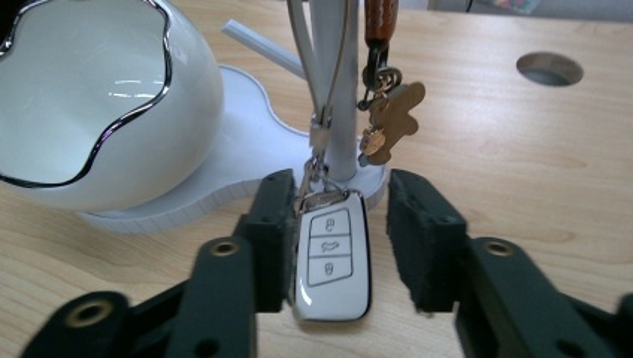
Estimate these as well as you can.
Using depth, how far is the chrome-rimmed bowl at (97, 97) from pixel (188, 218) in mm?
Around 108 millimeters
Pick the nearer of pixel (108, 121) and the upright post at (336, 112).
The upright post at (336, 112)
What's the camera depth reading for pixel (462, 148) in mm?
Around 226 millimeters
Please report the distance between the lens and the brown gingerbread-man charm at (388, 120). Answer in mm.
Around 172 millimeters
